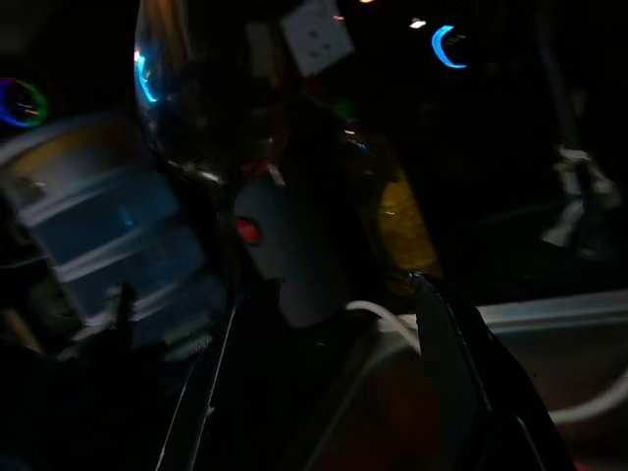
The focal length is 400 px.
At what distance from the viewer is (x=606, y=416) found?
367 millimetres

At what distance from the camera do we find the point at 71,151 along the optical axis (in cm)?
57.8

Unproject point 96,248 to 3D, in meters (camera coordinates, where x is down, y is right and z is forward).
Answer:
(0.034, -0.329, 0.600)

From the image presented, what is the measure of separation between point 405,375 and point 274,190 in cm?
26.7

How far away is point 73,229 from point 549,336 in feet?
2.090

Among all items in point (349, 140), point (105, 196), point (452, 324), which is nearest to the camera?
point (452, 324)

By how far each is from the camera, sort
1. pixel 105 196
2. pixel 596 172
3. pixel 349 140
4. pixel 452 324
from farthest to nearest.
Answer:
pixel 105 196 > pixel 349 140 > pixel 596 172 > pixel 452 324

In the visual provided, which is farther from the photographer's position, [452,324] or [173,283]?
[173,283]

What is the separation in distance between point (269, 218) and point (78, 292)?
0.354 m

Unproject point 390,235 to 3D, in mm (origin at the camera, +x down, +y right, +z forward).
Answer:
(12, 99, 509)

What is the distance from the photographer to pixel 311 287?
51.6 cm

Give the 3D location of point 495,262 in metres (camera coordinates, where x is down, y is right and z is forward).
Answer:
(0.043, 0.220, 0.476)

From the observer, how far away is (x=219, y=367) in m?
0.072

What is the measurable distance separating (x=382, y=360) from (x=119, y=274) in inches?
16.53

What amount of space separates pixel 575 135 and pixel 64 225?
2.164ft

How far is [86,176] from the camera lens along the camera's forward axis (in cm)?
58.7

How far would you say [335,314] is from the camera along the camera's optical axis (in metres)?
0.526

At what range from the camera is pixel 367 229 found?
1.704 ft

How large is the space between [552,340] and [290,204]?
1.052 ft

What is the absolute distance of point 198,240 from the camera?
692 mm

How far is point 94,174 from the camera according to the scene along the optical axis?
0.590 metres

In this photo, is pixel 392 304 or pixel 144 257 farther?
pixel 144 257

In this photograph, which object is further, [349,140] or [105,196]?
[105,196]
